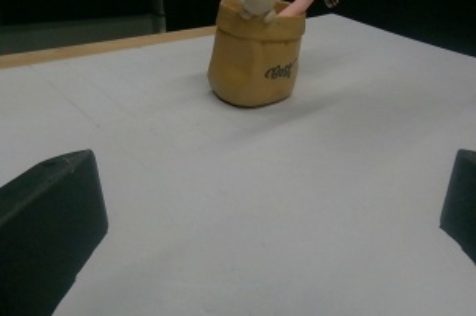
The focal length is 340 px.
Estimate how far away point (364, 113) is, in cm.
32.5
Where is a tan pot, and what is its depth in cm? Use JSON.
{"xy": [256, 55], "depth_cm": 27.7}
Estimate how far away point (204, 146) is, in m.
0.253
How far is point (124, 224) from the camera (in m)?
0.184
